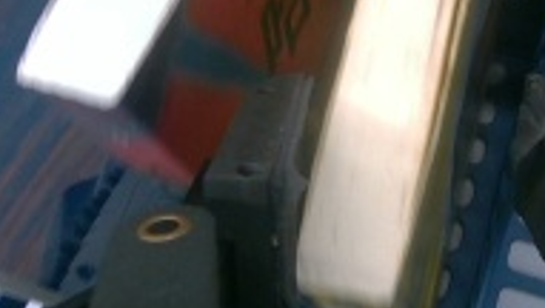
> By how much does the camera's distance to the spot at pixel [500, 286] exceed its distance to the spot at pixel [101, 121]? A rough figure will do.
Compared with the spot at pixel [101, 121], the spot at pixel [500, 286] is farther from the lens by 8 in.
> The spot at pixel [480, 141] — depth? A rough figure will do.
Relative to the camera, the spot at pixel [480, 141] sits at a depth of 13 in.
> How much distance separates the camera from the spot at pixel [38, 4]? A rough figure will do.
The spot at pixel [38, 4] has a depth from the camera of 7 in.
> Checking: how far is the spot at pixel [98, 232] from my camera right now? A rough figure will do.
In camera coordinates, the spot at pixel [98, 232] has a depth of 10 in.
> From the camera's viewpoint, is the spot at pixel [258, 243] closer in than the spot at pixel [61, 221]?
yes
